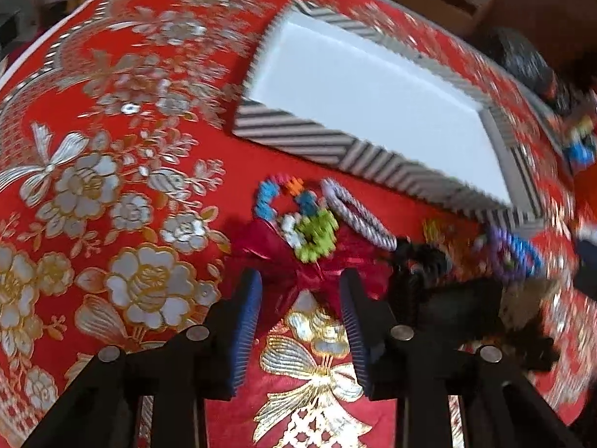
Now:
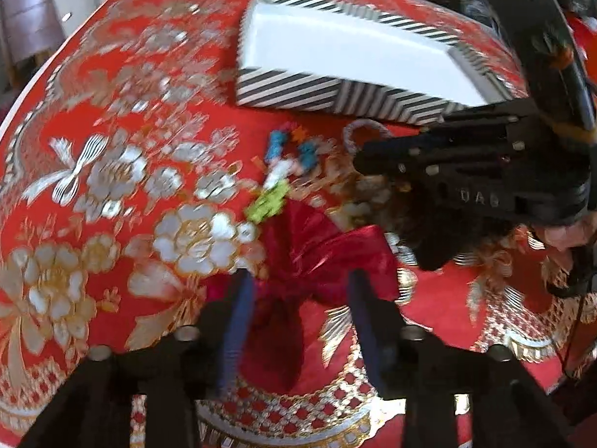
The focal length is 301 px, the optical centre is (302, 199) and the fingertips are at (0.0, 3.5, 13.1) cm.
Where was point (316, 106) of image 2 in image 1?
[320, 158]
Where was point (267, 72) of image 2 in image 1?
[272, 112]
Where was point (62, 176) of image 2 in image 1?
[33, 172]
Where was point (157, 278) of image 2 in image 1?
[104, 319]
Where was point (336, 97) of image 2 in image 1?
[344, 155]
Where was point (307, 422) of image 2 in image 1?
out of view
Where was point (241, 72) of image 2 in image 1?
[244, 102]
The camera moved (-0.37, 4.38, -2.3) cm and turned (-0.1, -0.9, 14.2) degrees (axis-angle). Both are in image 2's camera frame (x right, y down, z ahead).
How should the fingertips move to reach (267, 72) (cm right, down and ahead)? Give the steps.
Same point in image 1: (272, 112)
Lens distortion: too large to triangulate
Estimated depth ~ 20.9 cm
Right of the camera ~ -2.6 cm
Down from the camera ~ -9.4 cm
Offset = (right, down, depth) - fingertips = (-2.6, -9.4, 20.9) - (0.0, 3.5, 13.1) = (-2.6, -12.9, 7.8) cm
Between the fingers? no
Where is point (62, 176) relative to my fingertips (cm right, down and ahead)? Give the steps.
Same point in image 1: (33, 172)
Lens distortion: too large to triangulate
Estimated depth ~ 17.2 cm
Right of the camera ~ -18.0 cm
Down from the camera ~ -1.7 cm
Offset = (right, down, depth) - fingertips = (-18.0, -1.7, 17.2) - (0.0, 3.5, 13.1) = (-18.0, -5.2, 4.1) cm
Between the fingers? no
